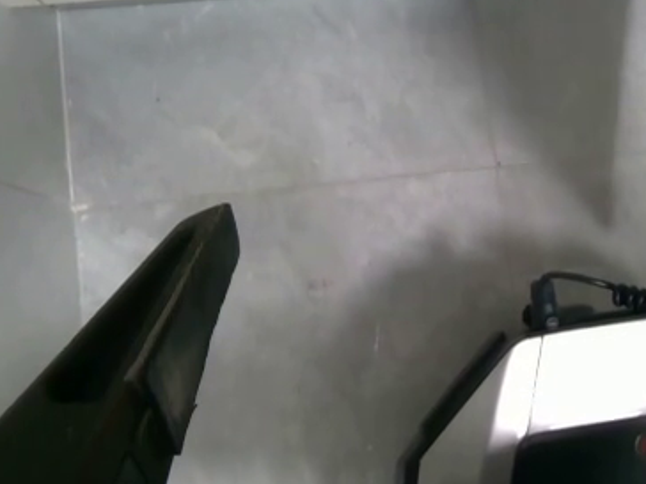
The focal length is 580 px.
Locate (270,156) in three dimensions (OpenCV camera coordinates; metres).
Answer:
(-0.067, -0.113, 0.796)

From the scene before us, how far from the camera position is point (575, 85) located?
77.3 centimetres

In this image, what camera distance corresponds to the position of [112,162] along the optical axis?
810mm

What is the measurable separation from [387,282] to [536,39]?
40.1cm

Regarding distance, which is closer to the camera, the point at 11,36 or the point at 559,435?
the point at 559,435

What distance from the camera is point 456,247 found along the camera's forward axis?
76.5 cm

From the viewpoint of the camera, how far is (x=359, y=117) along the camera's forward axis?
2.595ft

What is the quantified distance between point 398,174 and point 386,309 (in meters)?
0.182

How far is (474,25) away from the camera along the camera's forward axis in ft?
2.593

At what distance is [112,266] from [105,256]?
1.7 cm

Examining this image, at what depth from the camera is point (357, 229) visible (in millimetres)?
778

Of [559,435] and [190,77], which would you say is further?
[190,77]

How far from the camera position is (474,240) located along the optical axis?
764 millimetres

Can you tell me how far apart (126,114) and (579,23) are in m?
0.633

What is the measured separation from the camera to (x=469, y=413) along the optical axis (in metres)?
0.505

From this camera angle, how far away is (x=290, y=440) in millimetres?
765

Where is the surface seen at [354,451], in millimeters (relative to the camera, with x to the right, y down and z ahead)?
(42, 274, 756)

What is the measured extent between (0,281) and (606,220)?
73.2 centimetres

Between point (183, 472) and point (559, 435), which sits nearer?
point (559, 435)

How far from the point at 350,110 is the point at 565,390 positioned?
469mm

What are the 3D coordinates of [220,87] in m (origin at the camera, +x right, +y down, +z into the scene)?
(-0.132, -0.206, 0.807)
